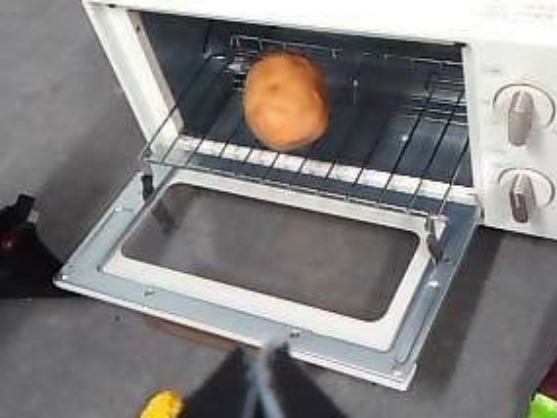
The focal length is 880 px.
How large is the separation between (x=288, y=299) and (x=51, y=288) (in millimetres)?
193

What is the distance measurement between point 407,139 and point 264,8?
0.598ft

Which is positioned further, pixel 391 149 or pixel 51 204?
pixel 51 204

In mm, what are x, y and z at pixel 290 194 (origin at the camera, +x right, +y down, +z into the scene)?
(9, -12, 709)

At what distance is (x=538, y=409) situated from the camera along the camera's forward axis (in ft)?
1.82

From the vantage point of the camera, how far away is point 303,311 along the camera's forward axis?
2.024 feet

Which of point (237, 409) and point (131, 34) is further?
point (131, 34)

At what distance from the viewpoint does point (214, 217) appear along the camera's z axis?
2.459ft

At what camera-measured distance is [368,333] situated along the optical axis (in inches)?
23.21

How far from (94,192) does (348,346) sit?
32.0cm

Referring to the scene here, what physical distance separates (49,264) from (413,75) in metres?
0.33

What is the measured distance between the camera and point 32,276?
692 millimetres

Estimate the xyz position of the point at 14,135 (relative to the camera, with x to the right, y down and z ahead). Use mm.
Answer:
(-263, -73, 873)

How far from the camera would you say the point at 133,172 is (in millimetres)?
805

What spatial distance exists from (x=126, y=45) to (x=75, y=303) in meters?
0.21

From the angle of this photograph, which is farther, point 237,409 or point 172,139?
point 172,139

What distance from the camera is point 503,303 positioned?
0.64 m

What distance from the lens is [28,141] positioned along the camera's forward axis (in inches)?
34.03

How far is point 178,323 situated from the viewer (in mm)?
633

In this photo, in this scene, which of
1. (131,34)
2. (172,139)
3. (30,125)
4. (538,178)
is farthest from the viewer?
(30,125)

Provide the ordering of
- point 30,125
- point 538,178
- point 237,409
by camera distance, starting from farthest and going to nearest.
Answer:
point 30,125 → point 538,178 → point 237,409

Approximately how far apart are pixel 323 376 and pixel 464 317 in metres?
0.11

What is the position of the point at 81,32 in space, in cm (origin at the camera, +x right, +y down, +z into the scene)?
(-21.9, -19.6, 97.1)
